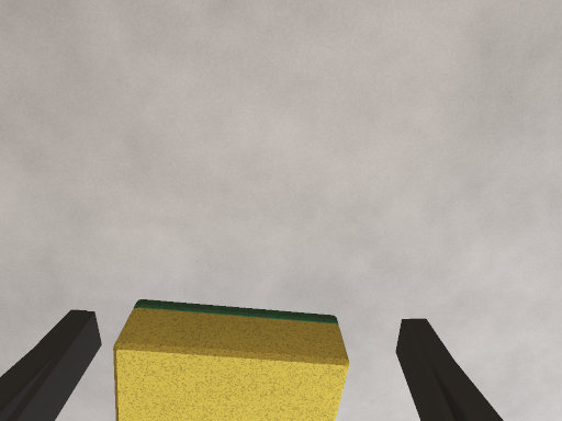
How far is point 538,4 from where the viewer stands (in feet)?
0.48

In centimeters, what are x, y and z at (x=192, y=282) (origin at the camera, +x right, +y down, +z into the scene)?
(-4.3, 3.5, 18.4)

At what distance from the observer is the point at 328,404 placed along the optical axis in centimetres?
17.3

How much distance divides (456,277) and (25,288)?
8.36 inches

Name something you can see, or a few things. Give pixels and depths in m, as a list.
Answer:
- sponge (227, 364): 0.162 m

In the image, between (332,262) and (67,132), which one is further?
(332,262)

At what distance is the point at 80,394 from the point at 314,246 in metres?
0.15

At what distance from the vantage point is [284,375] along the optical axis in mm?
165

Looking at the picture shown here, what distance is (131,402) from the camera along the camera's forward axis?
0.549ft

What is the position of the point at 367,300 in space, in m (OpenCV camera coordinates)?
(0.044, 0.047, 0.193)

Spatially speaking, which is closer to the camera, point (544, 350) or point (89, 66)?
point (89, 66)

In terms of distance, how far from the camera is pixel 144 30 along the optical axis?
142 millimetres

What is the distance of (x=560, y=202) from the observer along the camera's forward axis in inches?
6.98

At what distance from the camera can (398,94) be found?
0.16 meters

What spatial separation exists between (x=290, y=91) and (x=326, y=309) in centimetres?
11.0

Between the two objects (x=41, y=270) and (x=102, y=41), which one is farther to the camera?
(x=41, y=270)

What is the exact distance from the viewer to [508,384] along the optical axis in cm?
22.0

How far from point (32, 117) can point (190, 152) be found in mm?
64
